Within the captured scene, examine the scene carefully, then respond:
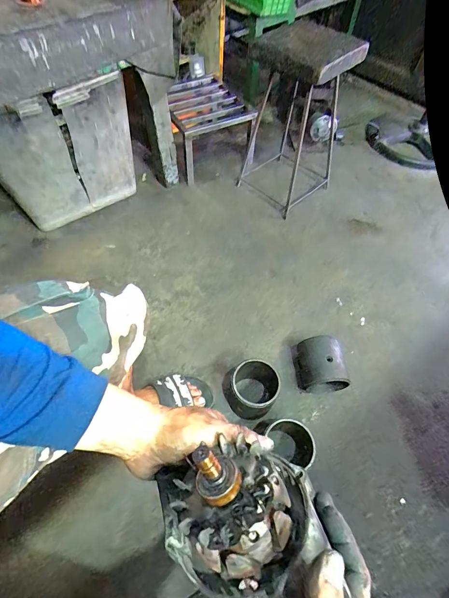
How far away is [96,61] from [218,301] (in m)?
0.69

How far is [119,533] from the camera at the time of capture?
67.5cm

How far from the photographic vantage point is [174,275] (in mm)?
1033

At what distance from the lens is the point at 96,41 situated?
2.544 ft

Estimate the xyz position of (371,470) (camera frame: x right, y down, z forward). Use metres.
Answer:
(0.347, 0.404, 0.767)

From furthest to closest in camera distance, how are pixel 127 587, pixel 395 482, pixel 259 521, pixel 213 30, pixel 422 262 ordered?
pixel 213 30, pixel 422 262, pixel 395 482, pixel 127 587, pixel 259 521

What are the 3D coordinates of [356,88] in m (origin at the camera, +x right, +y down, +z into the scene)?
(0.623, -0.994, 1.535)

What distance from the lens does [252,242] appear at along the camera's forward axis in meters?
1.11

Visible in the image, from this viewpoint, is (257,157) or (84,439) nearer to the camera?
(84,439)

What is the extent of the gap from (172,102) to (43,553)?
1.40 m

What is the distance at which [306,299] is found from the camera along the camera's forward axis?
39.85 inches

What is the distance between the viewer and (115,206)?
46.66 inches

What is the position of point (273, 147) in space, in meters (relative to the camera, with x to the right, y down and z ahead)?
(0.216, -0.676, 1.450)

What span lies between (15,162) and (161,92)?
0.47 m

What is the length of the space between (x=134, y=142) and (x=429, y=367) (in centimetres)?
123.7

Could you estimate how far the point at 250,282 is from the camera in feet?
3.35

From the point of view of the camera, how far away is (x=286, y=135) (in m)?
1.31

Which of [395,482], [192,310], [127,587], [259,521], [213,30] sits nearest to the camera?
[259,521]

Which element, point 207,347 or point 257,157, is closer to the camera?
point 207,347

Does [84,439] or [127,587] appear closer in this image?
[84,439]

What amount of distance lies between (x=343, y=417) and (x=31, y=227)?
3.735ft

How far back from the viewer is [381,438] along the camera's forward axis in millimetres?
807

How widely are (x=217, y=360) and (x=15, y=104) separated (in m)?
0.78
